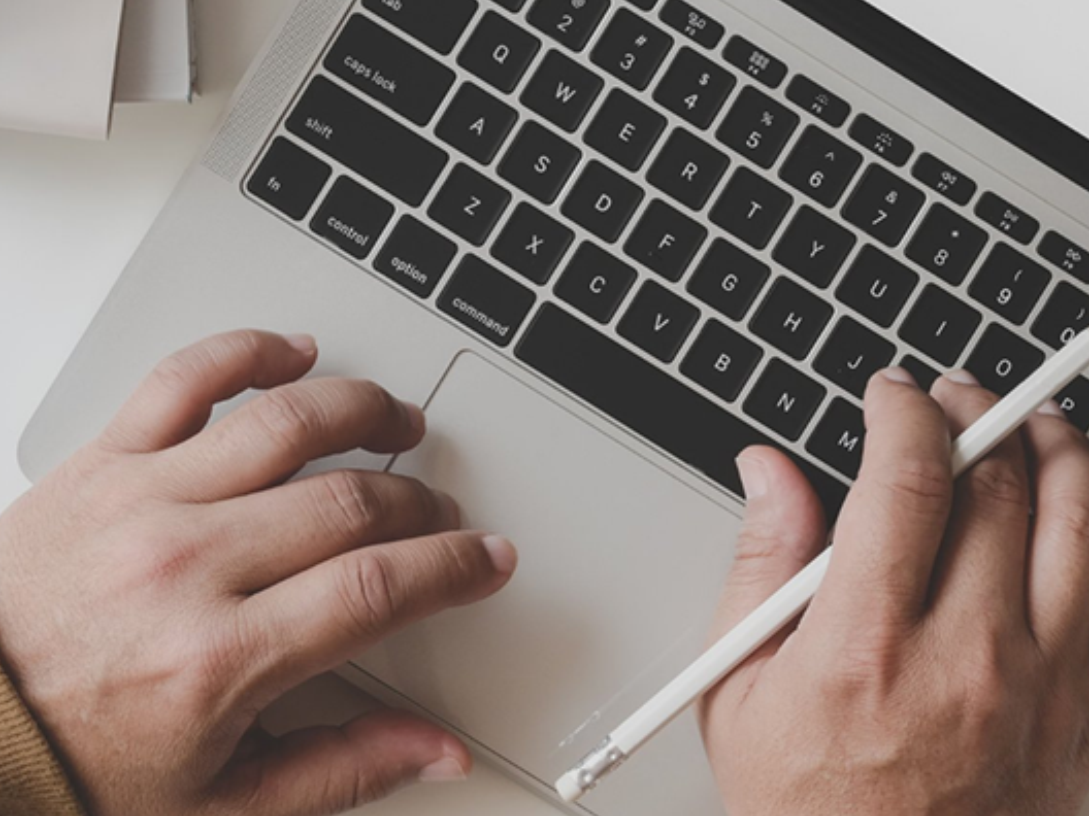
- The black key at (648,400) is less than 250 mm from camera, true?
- no
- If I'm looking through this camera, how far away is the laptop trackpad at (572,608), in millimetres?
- 549 mm
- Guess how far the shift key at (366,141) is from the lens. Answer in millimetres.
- 550 mm
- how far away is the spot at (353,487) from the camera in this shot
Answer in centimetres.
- 53.3 cm
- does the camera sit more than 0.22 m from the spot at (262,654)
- yes
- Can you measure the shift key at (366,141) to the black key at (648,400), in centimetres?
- 9.8 cm
